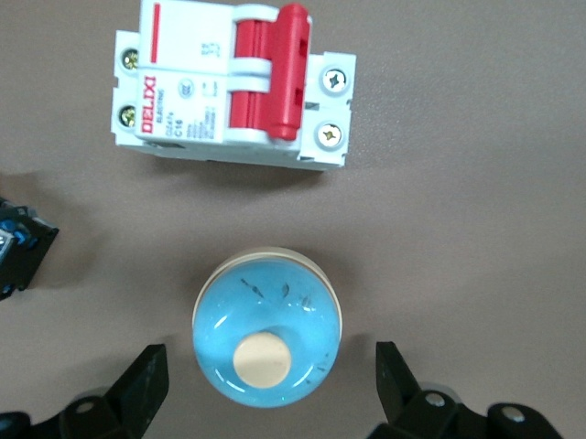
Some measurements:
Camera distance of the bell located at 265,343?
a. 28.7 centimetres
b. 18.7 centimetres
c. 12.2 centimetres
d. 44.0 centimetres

c

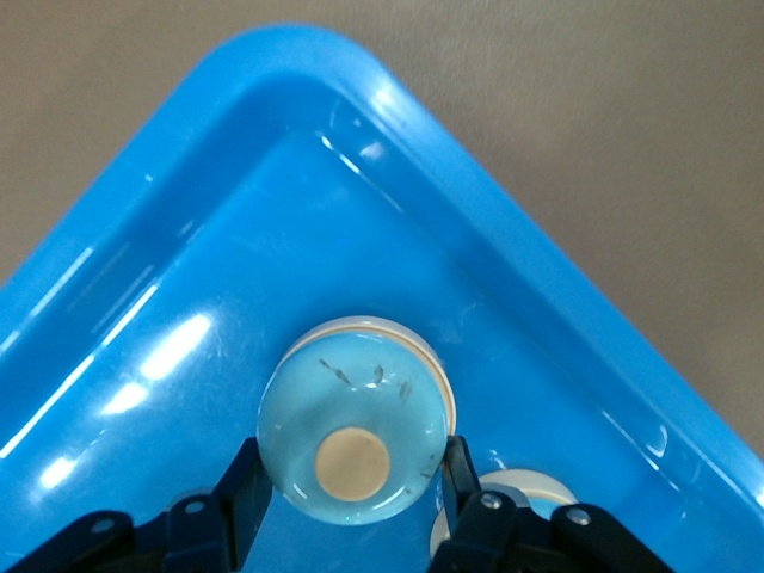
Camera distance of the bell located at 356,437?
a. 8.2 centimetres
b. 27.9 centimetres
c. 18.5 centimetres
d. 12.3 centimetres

d

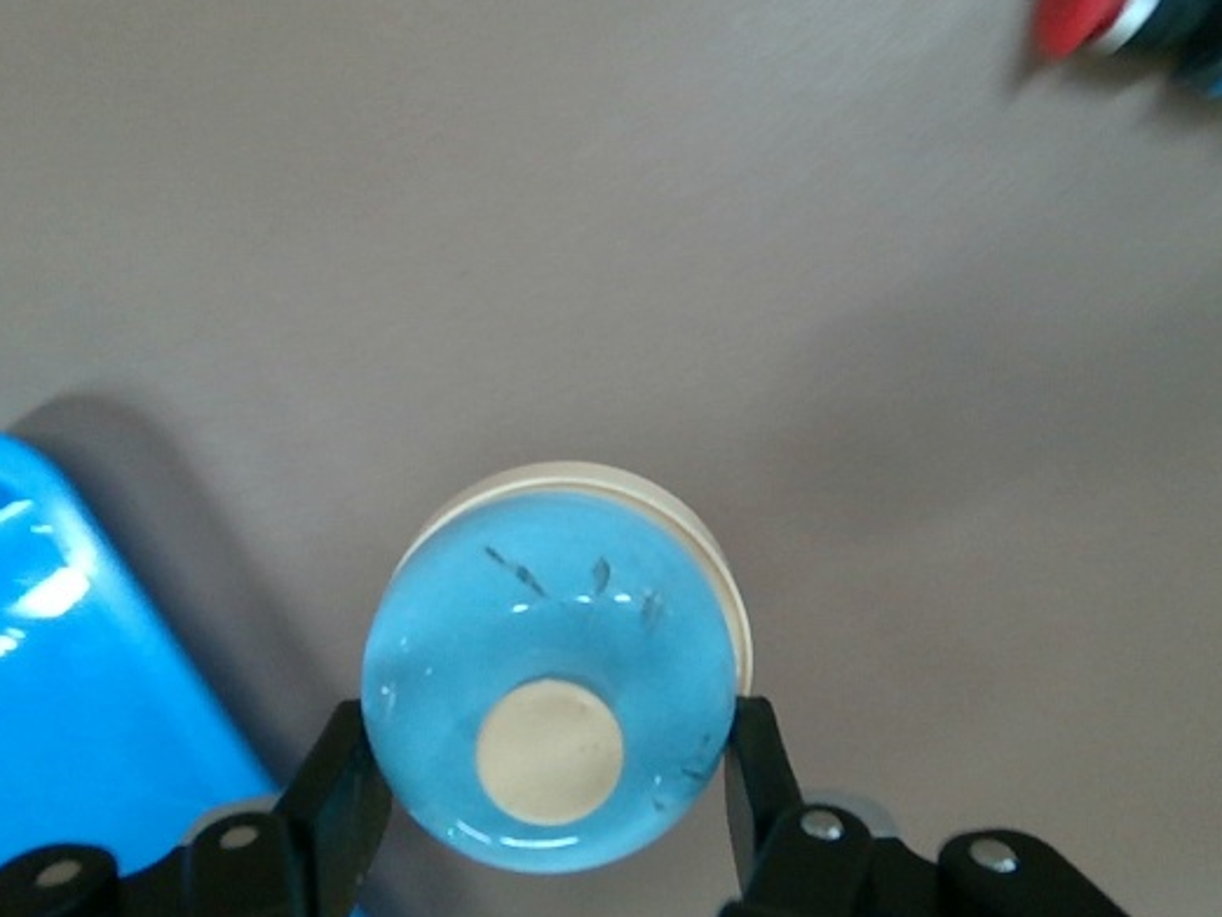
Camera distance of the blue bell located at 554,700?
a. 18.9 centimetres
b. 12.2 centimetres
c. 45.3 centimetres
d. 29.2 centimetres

b

